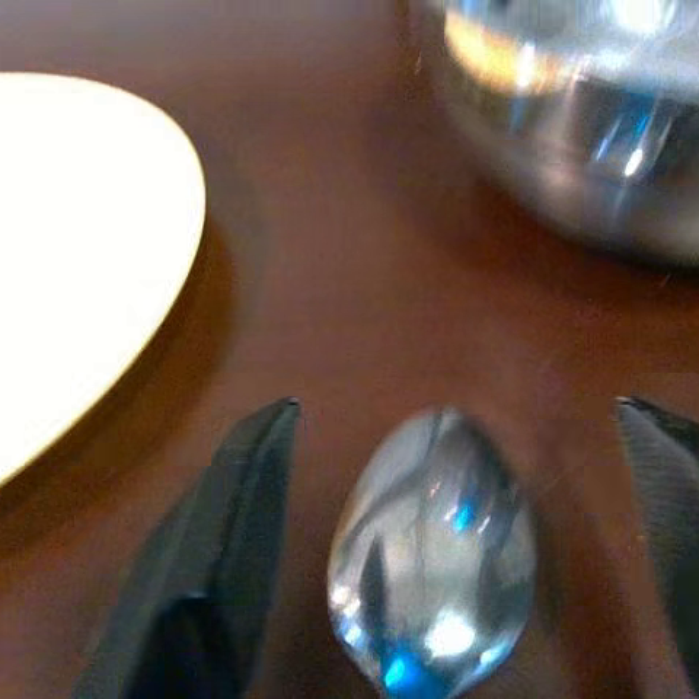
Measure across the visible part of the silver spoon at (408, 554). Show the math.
Actual span ≈ 3.5 cm
Endpoints: (331, 554), (535, 554)
Span in the image = 535 - 331 = 204 px
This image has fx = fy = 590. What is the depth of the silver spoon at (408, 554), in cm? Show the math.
Depth = focal length × actual span / span in the image = 590 × 3.5 / 204 = 10.1 cm
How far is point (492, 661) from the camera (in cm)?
9.2
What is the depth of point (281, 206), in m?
0.190
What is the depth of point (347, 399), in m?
0.140
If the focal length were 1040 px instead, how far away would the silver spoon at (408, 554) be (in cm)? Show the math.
Depth = focal length × actual span / span in the image = 1040 × 3.5 / 204 = 17.8 cm
